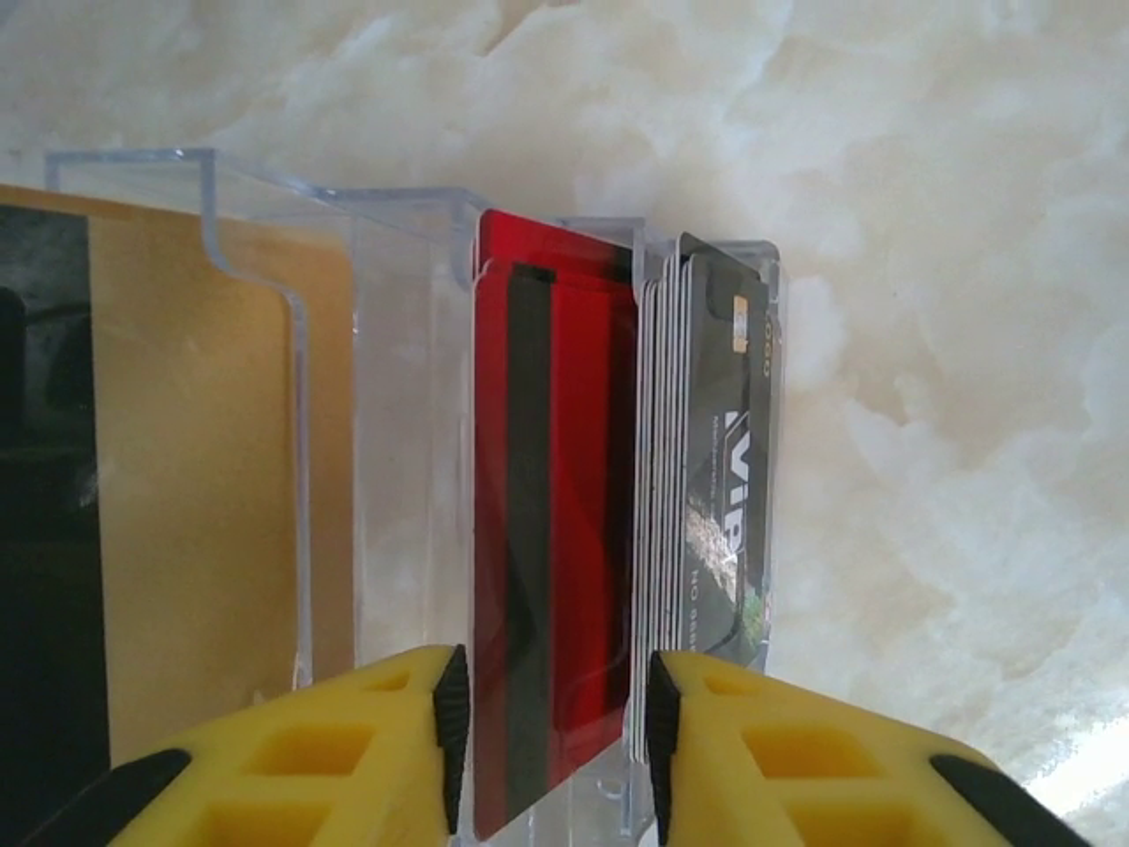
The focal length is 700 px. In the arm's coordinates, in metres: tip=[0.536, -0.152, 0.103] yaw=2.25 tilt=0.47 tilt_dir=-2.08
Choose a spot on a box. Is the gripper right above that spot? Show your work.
Box: at (388, 443)
Going straight down, the gripper lands at: (583, 631)
Offset right in the picture ≈ -0.061 m
Offset up in the picture ≈ 0.028 m
Picture right, in the arm's axes = (cos(yaw), sin(yaw)) = (cos(2.25), sin(2.25)) = (-0.628, 0.778)
Picture up, in the arm's axes = (-sin(yaw), cos(yaw)) = (-0.778, -0.628)
Move = offset right × picture right + offset up × picture up = -0.061 × (-0.628, 0.778) + 0.028 × (-0.778, -0.628) = (0.017, -0.065) m
Goal = tip + move = (0.536, -0.152) + (0.017, -0.065) = (0.553, -0.217) m
Length of the move = √(0.017² + (-0.065)²) = 0.067 m
Lined up (within 0.02 m)? 0.067 ≥ 0.02, so no
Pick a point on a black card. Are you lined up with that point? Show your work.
Black card: at (724, 494)
Going straight down, the gripper lands at: (583, 631)
Offset right in the picture ≈ 0.023 m
Offset up in the picture ≈ 0.021 m
Picture right, in the arm's axes = (cos(yaw), sin(yaw)) = (cos(2.25), sin(2.25)) = (-0.628, 0.778)
Picture up, in the arm's axes = (-sin(yaw), cos(yaw)) = (-0.778, -0.628)
Move = offset right × picture right + offset up × picture up = 0.023 × (-0.628, 0.778) + 0.021 × (-0.778, -0.628) = (-0.031, 0.005) m
Goal = tip + move = (0.536, -0.152) + (-0.031, 0.005) = (0.505, -0.147) m
Length of the move = √((-0.031)² + 0.005²) = 0.031 m
Lined up (within 0.02 m)? 0.031 ≥ 0.02, so no
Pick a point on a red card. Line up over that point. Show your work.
Red card: at (565, 530)
Going straight down, the gripper lands at: (583, 631)
Offset right in the picture ≈ -0.003 m
Offset up in the picture ≈ 0.017 m
Picture right, in the arm's axes = (cos(yaw), sin(yaw)) = (cos(2.25), sin(2.25)) = (-0.628, 0.778)
Picture up, in the arm's axes = (-sin(yaw), cos(yaw)) = (-0.778, -0.628)
Move = offset right × picture right + offset up × picture up = -0.003 × (-0.628, 0.778) + 0.017 × (-0.778, -0.628) = (-0.011, -0.013) m
Goal = tip + move = (0.536, -0.152) + (-0.011, -0.013) = (0.525, -0.165) m
Length of the move = √((-0.011)² + (-0.013)²) = 0.017 m
Lined up before the move (within 0.02 m)? 0.017 < 0.02, so yes
